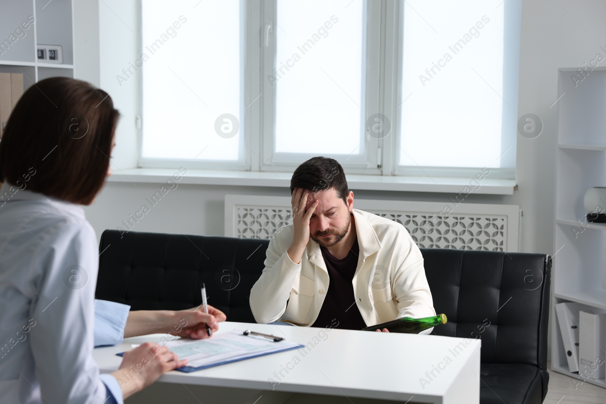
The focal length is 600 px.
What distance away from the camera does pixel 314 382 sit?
114 cm

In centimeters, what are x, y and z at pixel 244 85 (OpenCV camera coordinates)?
(-38, -75, 386)

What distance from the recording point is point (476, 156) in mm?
3578

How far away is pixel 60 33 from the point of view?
11.9ft

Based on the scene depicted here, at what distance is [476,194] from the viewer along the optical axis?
3363mm

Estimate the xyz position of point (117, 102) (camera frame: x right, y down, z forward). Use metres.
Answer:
(-1.20, -0.64, 3.85)

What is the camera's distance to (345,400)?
1.47 m

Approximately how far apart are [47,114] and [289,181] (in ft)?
8.44

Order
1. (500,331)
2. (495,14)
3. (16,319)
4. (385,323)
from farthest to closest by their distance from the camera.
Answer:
(495,14), (500,331), (385,323), (16,319)

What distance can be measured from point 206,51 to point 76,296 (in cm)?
318

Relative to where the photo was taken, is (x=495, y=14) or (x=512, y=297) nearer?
(x=512, y=297)

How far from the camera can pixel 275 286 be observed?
1.92 m

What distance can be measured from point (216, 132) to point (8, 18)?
4.51 feet

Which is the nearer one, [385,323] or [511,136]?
[385,323]

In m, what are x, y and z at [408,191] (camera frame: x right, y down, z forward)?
(0.60, -0.06, 3.42)

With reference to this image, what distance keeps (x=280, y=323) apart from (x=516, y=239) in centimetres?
179

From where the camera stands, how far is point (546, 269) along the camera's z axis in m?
2.06

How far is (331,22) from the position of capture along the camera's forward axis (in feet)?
12.1

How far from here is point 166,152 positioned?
159 inches

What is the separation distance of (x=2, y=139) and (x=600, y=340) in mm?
2883

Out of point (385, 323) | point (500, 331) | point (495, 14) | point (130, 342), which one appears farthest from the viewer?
point (495, 14)

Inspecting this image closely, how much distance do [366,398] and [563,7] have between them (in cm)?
266

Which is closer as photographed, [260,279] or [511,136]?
[260,279]
